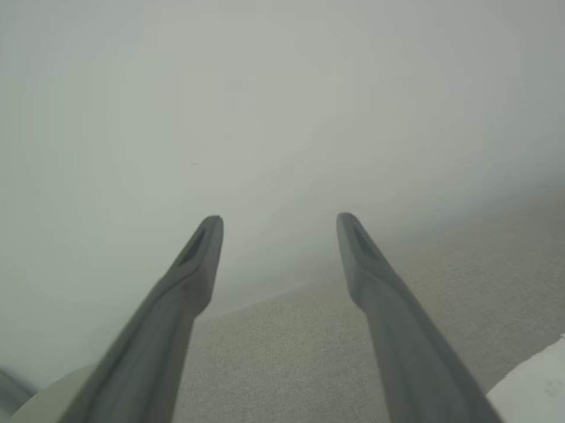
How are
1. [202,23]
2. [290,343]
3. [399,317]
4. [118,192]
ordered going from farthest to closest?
[118,192]
[202,23]
[290,343]
[399,317]

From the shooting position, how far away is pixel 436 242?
0.393 metres

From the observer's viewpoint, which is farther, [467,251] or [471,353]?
[467,251]

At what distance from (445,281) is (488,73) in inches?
15.01

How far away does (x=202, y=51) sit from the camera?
1.313 feet

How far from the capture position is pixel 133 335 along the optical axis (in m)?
0.070

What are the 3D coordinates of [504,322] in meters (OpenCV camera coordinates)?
(0.208, 0.105, 0.259)

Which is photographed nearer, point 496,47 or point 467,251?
point 467,251

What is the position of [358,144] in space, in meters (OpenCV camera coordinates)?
(0.130, -0.115, 0.486)

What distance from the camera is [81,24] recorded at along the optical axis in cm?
36.7

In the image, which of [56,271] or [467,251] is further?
[56,271]

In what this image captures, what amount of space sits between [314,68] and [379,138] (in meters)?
0.160

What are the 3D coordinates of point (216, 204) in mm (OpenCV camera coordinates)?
(-114, -12, 501)

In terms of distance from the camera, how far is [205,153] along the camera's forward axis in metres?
0.462

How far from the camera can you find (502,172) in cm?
54.7

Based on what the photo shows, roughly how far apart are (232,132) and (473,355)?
409 mm

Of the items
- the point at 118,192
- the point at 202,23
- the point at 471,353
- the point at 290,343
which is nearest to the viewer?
the point at 471,353

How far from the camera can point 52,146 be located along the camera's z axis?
42.7 cm

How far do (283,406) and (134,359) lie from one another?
0.240 meters

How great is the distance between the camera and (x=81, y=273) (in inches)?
20.74

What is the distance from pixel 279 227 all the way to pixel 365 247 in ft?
1.472

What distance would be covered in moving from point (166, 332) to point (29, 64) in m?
0.495

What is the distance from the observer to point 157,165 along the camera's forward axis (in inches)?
18.16
